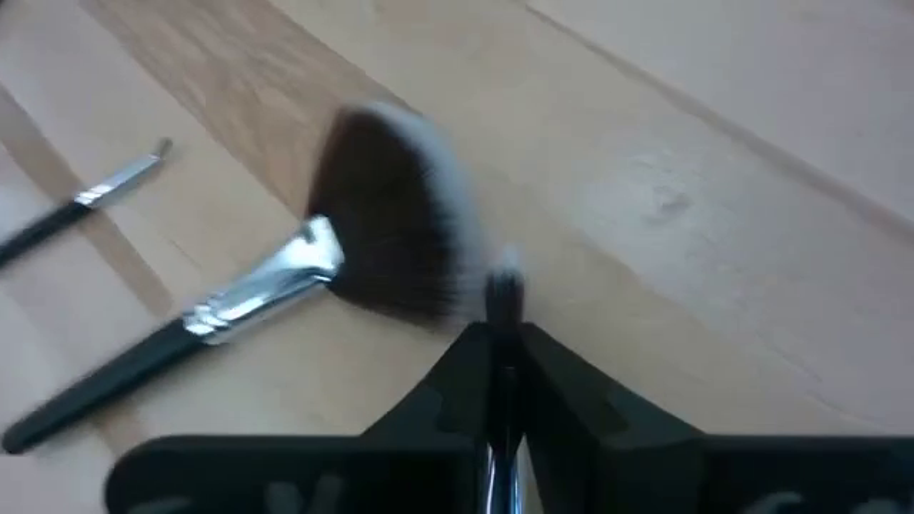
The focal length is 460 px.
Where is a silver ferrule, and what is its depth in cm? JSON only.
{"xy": [303, 264], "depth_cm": 11.1}
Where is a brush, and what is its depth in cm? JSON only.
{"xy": [382, 247], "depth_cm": 10.9}
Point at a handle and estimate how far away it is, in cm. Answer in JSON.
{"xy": [173, 343], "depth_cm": 11.3}
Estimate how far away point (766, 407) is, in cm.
8.6
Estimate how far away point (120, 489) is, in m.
0.036
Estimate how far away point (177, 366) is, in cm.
11.5
